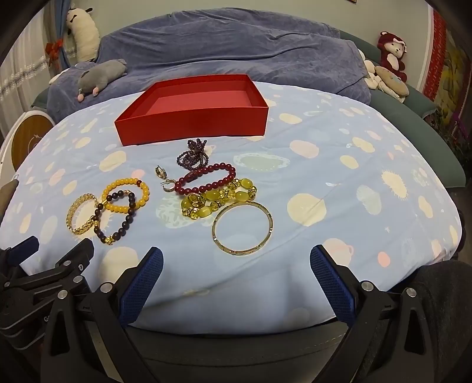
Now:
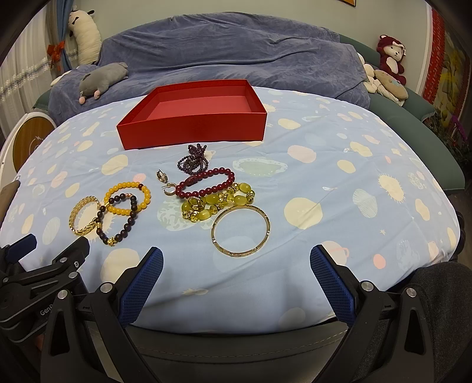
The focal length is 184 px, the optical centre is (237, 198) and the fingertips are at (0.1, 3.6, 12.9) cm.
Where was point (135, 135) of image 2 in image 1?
[133, 131]
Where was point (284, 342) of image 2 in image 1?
[288, 343]
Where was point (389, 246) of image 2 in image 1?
[393, 244]
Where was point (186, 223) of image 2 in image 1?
[186, 220]
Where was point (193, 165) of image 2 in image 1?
[193, 161]
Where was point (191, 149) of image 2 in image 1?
[190, 144]
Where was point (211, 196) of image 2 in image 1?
[212, 192]
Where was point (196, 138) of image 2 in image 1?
[195, 133]
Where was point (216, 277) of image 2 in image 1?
[217, 276]
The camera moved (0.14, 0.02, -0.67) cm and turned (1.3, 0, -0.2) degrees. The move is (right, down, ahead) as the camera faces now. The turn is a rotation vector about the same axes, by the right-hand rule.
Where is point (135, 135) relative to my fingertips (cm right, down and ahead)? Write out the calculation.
Same point in image 1: (133, 131)
Lens distortion: too large to triangulate
Depth by eye ~ 25.0 cm
Right of the camera ~ -16.4 cm
Down from the camera ~ -10.1 cm
From the fingertips = (right, down, depth) - fingertips = (-16.4, -10.1, 25.0) - (0.1, 3.6, 12.9) = (-16.5, -13.7, 12.1) cm
Between the fingers? no
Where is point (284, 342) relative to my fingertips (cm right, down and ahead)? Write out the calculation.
Same point in image 1: (288, 343)
Lens distortion: too large to triangulate
Depth by eye ~ 11.1 cm
Right of the camera ~ 3.9 cm
Down from the camera ~ 11.8 cm
From the fingertips = (right, down, depth) - fingertips = (3.9, 11.8, 11.1) - (0.1, 3.6, 12.9) = (3.8, 8.2, -1.8) cm
Between the fingers? no
